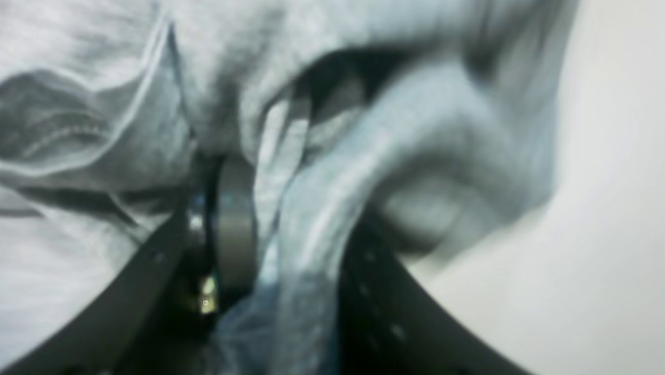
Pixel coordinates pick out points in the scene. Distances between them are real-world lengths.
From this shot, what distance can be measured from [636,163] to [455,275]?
2.81 inches

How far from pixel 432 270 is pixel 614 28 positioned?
0.101 metres

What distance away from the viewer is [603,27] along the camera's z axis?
0.520 ft

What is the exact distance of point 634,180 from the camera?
157mm

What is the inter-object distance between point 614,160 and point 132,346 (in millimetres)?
160

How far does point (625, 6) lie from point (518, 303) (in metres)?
0.105

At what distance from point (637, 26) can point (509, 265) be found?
0.090 m

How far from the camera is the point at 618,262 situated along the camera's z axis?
15.5 centimetres

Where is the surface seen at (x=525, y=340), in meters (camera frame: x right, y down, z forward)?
(0.064, 0.051, 0.151)

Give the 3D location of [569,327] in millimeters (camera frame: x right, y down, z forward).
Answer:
(79, 47, 152)

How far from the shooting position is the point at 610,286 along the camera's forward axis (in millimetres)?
155

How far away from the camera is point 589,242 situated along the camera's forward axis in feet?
0.507

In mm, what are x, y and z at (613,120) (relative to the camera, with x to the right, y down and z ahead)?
(93, -22, 157)

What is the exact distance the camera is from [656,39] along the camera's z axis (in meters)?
0.160

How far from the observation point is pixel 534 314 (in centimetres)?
15.1

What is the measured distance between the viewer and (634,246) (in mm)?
156

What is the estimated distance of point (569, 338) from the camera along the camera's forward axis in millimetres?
152
